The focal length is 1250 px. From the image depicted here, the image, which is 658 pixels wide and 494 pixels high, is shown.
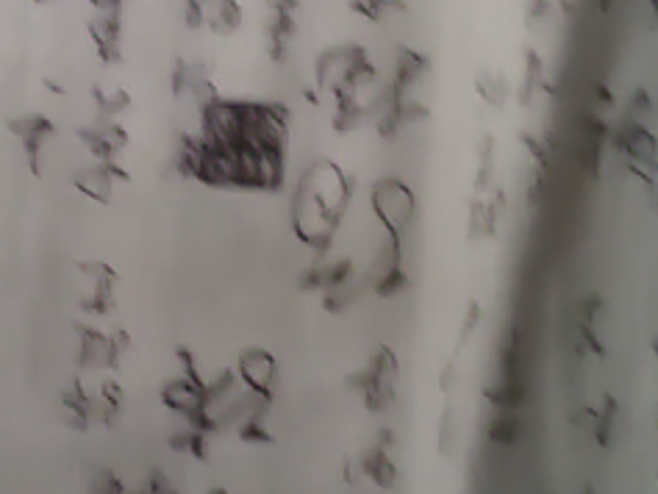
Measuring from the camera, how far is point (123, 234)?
1.418 feet

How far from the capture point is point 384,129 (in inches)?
17.26

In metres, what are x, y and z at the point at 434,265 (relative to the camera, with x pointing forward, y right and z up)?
(0.431, 0.036, -0.006)

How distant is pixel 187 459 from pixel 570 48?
0.612 ft

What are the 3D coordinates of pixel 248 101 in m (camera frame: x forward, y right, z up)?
(0.437, -0.028, 0.051)

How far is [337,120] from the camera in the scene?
1.436 feet

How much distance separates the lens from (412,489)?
0.429 m

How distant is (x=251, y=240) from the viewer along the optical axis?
43.5 cm

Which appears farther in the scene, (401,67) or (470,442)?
(401,67)

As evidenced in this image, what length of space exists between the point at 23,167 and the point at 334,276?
0.378 feet

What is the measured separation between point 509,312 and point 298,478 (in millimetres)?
92

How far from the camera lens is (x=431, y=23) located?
440 mm

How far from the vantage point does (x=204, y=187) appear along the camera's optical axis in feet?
1.426

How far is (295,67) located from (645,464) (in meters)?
0.181

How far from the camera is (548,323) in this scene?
425 mm

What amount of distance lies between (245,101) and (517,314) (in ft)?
0.387

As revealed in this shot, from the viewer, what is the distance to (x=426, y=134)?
43.8 centimetres

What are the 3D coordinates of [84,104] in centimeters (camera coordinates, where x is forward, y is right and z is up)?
(43.4, -8.5, 5.0)

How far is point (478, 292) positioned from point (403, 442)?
0.196 ft
